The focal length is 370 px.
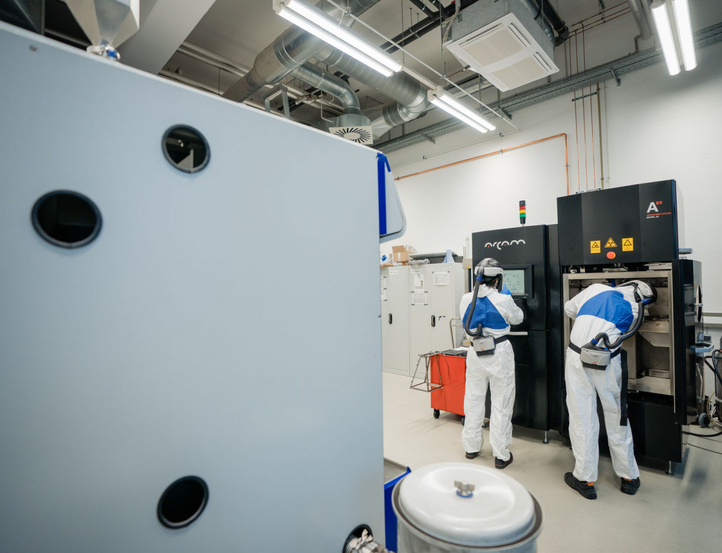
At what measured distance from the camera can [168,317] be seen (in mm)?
595

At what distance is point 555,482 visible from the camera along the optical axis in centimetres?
270

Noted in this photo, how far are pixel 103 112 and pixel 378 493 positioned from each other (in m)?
0.98

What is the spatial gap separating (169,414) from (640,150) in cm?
541

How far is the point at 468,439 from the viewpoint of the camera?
3098mm

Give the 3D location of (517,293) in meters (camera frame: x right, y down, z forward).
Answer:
(1.46, 0.16, 3.42)

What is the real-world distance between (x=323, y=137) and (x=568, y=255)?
9.60 ft

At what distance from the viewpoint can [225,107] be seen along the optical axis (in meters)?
0.67

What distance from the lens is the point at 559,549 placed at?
2.03 m

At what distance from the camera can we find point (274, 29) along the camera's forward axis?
4.54 metres

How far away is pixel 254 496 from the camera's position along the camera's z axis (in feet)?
2.28

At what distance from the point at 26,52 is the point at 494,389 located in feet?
10.8

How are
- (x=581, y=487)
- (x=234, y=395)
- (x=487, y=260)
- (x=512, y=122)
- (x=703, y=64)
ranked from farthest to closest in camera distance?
(x=512, y=122) → (x=703, y=64) → (x=487, y=260) → (x=581, y=487) → (x=234, y=395)

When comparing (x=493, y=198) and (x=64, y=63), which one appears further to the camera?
(x=493, y=198)

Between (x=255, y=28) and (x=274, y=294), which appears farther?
(x=255, y=28)

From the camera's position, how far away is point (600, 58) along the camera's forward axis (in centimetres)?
450

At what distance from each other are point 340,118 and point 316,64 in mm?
954

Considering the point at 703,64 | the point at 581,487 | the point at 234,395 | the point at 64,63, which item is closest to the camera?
the point at 64,63

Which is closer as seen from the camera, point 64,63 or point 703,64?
point 64,63

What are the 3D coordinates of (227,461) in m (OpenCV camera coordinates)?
(-0.24, 0.33, 0.66)

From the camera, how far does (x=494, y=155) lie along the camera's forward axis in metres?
5.54

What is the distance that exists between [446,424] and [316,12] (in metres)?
3.83

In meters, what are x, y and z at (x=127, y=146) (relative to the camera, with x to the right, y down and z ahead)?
(-0.35, -0.20, 0.56)
